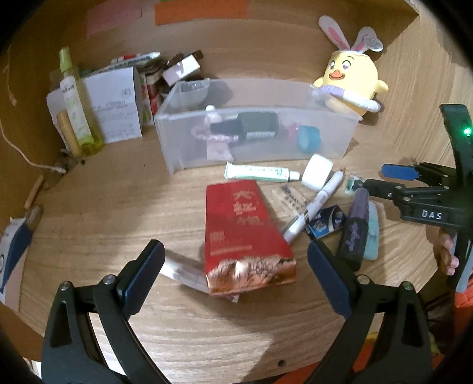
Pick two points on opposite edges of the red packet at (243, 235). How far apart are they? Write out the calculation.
Physical size ≈ 5.3 cm
Edges: (205, 242), (278, 230)
Size in pixels = √((278 − 205)² + (242 − 230)²) = 74 px
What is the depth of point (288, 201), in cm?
17.4
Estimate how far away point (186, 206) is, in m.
0.182
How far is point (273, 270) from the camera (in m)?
0.097
